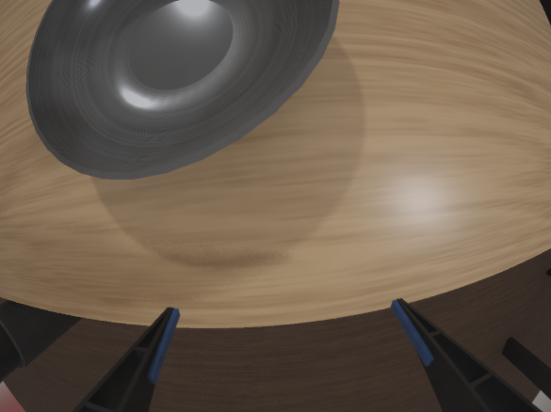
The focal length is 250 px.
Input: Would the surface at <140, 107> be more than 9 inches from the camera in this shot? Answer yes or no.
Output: No.
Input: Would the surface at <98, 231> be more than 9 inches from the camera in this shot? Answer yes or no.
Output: No.
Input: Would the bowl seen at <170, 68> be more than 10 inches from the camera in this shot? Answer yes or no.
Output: No.
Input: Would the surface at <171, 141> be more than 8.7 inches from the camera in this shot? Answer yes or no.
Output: No.
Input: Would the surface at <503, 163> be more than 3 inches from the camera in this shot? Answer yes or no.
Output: Yes.
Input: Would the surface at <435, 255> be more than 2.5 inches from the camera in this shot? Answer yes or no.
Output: Yes.
